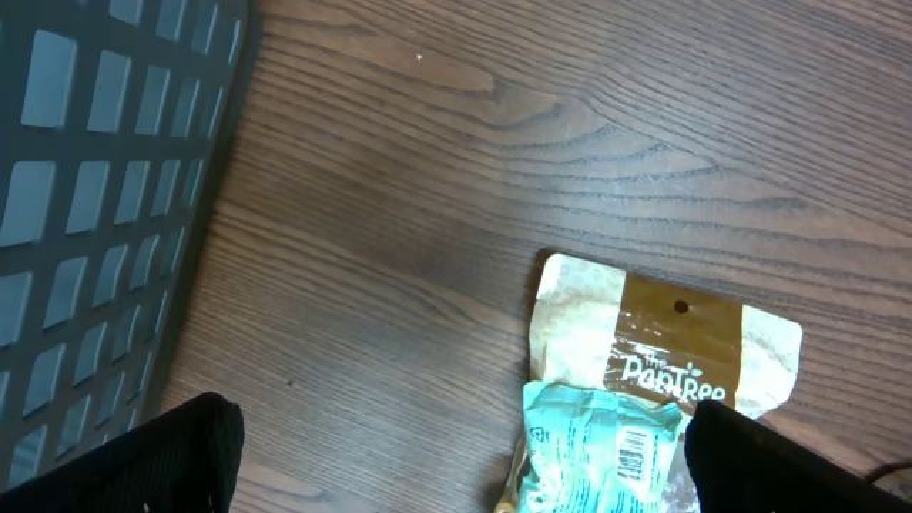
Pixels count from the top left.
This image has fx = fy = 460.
> Please indicate whether the teal packet is to the right or left of the gripper jaws in the image.
right
> Does the teal packet have to move farther from or closer to the camera to get to the grey basket located at 121,84?
closer
> what sideways direction should the grey basket located at 121,84 move in to be centred in the image horizontally?
right
